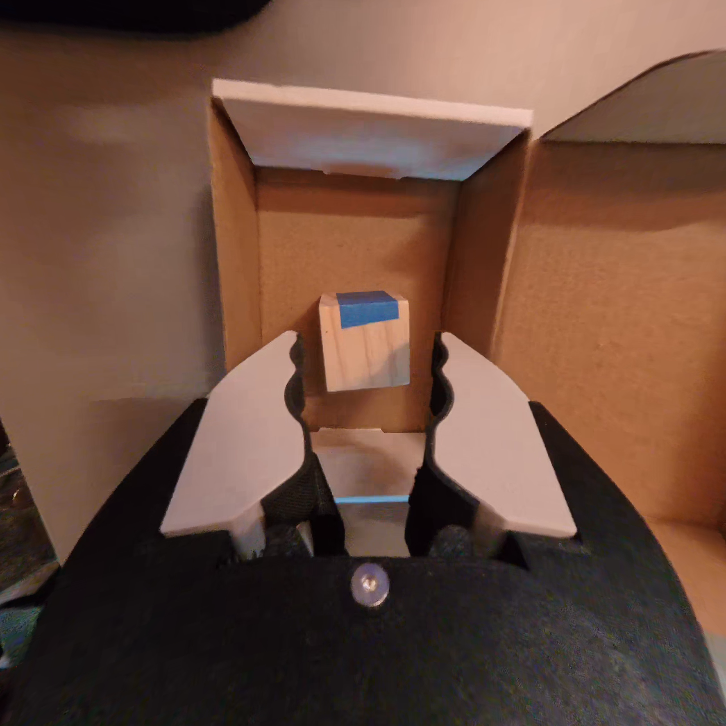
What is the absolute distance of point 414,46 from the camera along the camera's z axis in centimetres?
14.5

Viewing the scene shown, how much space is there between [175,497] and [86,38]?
19.1cm

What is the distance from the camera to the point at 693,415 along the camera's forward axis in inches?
5.15

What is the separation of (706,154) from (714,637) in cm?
43.5

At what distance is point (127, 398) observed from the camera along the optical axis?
186mm

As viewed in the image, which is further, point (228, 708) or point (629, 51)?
point (629, 51)

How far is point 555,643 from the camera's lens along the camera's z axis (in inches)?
1.75

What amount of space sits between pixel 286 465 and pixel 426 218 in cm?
14.4

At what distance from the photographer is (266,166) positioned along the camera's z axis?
6.02 inches

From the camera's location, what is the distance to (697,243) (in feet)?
0.377

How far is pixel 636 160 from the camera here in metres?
0.111

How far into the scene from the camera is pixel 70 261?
0.531ft

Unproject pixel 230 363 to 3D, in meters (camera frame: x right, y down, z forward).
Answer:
(-0.053, 0.000, 0.131)

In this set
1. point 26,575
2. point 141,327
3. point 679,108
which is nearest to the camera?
point 679,108

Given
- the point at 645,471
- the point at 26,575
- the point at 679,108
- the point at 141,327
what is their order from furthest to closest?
the point at 26,575, the point at 141,327, the point at 645,471, the point at 679,108

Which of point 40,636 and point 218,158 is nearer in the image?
point 40,636

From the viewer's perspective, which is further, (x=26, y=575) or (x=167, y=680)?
(x=26, y=575)

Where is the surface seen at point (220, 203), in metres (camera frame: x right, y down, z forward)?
(-0.050, -0.055, 0.114)

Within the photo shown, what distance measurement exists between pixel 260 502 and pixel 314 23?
189 mm

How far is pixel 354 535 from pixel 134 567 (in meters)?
0.197

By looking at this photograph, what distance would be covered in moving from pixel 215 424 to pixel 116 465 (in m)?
0.163

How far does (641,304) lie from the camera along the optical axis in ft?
0.406

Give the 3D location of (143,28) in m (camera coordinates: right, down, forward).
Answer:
(-0.090, -0.136, 0.134)
